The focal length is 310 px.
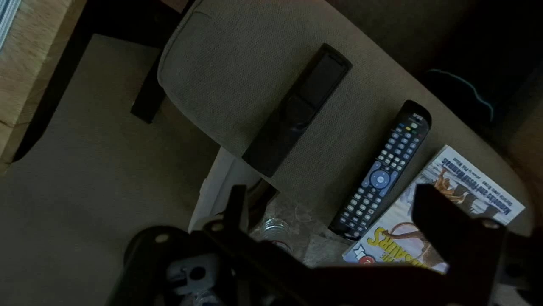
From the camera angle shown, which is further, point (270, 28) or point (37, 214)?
point (37, 214)

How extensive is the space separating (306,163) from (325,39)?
0.174 meters

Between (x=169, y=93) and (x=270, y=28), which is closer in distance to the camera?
(x=270, y=28)

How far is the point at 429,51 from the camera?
0.672 m

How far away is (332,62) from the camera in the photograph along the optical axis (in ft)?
1.317

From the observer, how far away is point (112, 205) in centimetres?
122.0

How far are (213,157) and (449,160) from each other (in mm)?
847

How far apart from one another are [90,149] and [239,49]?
975 mm

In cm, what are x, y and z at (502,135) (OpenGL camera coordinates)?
(42.9, 3.7, -58.4)

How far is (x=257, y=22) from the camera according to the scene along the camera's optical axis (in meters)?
0.417

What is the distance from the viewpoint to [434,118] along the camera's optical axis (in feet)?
1.458

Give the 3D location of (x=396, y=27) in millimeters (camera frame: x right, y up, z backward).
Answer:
(263, 272, -665)

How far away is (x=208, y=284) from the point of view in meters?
0.115

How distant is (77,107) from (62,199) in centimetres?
38.0

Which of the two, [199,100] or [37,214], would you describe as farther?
[37,214]

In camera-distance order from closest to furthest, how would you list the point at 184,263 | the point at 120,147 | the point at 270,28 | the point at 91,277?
the point at 184,263, the point at 270,28, the point at 120,147, the point at 91,277

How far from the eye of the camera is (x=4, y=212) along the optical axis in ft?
4.055

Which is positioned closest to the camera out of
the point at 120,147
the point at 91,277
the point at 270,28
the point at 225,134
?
the point at 270,28

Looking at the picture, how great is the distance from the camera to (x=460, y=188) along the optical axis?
1.479 feet

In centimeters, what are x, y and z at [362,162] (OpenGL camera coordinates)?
(12.7, -1.0, -44.8)

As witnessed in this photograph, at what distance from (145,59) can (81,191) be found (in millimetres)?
579

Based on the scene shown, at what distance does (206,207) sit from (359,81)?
2.578 feet

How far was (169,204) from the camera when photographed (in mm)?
1209
